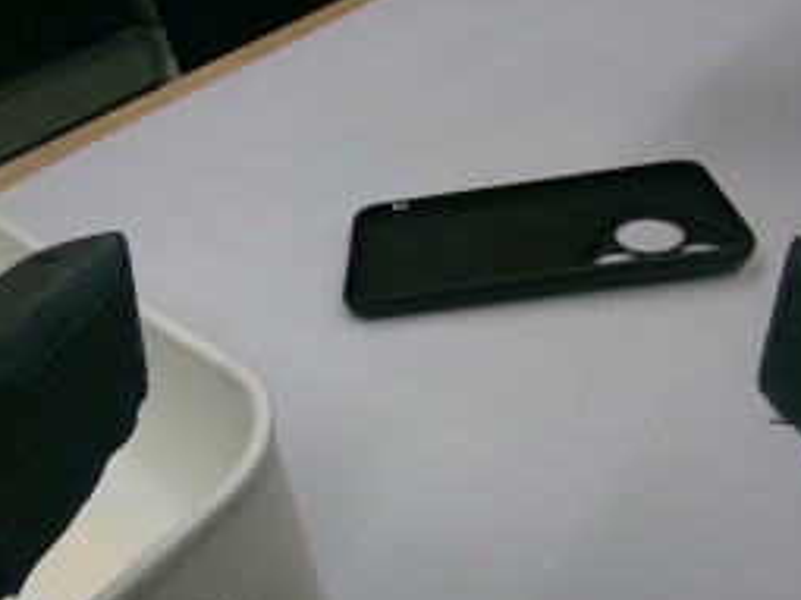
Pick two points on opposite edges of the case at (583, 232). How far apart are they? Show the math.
Real span ≈ 17.4 cm
Opposite edges: (349, 264), (735, 212)
Apparent span = √((735 - 349)² + (264 - 212)²) = 389 px
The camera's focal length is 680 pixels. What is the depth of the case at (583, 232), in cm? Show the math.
Distance = focal length × real span / apparent span = 680 × 17.4 / 389 = 30.4 cm
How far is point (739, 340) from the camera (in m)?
0.248
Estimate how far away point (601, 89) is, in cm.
42.8
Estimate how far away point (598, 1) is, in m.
0.555
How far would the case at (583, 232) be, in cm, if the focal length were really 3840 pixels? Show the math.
Distance = focal length × real span / apparent span = 3840 × 17.4 / 389 = 171.8 cm
